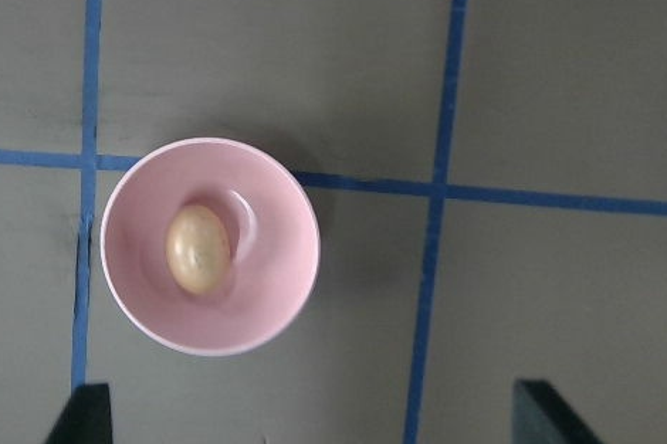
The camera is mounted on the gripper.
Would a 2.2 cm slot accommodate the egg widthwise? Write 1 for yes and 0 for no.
0

